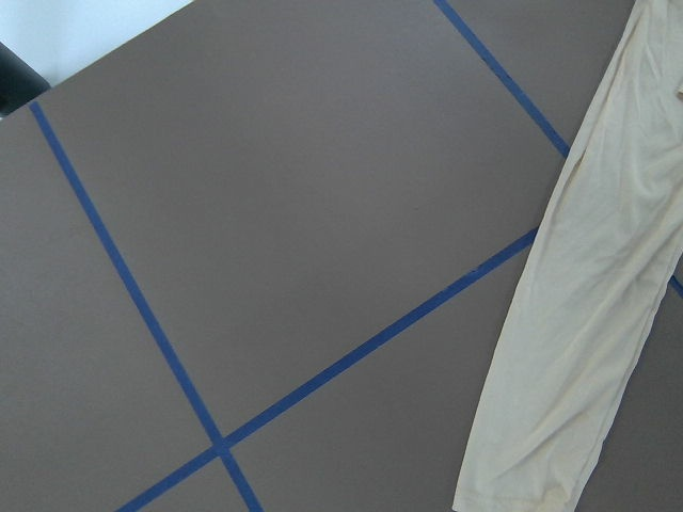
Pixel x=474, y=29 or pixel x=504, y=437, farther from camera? Pixel x=474, y=29
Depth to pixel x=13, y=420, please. 440 mm
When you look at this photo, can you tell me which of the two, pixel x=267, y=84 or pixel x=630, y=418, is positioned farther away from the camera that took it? Pixel x=267, y=84
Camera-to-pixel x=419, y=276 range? 442 mm
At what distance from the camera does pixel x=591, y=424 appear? 402 mm
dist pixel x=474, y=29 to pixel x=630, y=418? 382 mm
